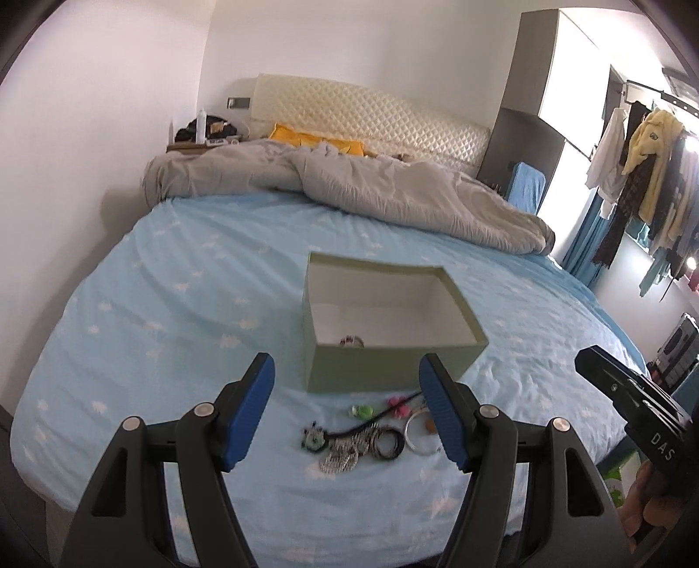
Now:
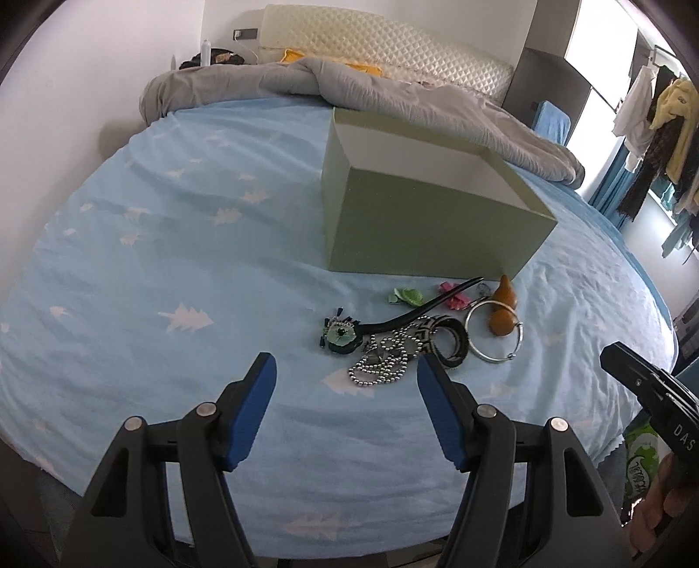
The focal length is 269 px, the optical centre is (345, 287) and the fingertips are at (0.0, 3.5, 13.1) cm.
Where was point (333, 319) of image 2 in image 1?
[310, 430]
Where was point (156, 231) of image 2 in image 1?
[173, 350]
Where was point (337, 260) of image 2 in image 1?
[313, 384]
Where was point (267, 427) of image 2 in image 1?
[269, 495]
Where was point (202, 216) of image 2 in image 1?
[210, 339]
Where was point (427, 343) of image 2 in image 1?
[372, 445]
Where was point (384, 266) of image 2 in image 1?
[346, 389]
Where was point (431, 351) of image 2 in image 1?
[374, 451]
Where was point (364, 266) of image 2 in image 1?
[333, 388]
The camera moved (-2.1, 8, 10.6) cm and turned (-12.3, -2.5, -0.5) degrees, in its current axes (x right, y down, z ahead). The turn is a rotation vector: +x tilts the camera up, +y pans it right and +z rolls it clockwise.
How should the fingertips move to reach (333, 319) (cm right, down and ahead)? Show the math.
Same point in image 1: (310, 430)
Lens distortion: too large to triangulate
Depth ~ 21.7 cm
Right of the camera = (x - centre x) * depth / focal length = (333 - 345) * 21.7 / 269 = -1.0 cm
Down from the camera = (y - centre y) * depth / focal length = (319 - 287) * 21.7 / 269 = 2.6 cm
From the fingertips = (right, down, depth) - fingertips = (-1.0, 2.6, 21.7) - (0.0, 3.5, 13.1) = (-1.0, -0.9, 8.6) cm
Is that point where the fingertips would close? no
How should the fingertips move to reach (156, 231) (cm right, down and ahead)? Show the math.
Same point in image 1: (173, 350)
Lens distortion: too large to triangulate
Depth ~ 24.3 cm
Right of the camera ~ -21.3 cm
Down from the camera ~ -6.3 cm
From the fingertips = (right, down, depth) - fingertips = (-21.3, -6.3, 24.3) - (0.0, 3.5, 13.1) = (-21.3, -9.8, 11.2) cm
Is that point where the fingertips would close? no
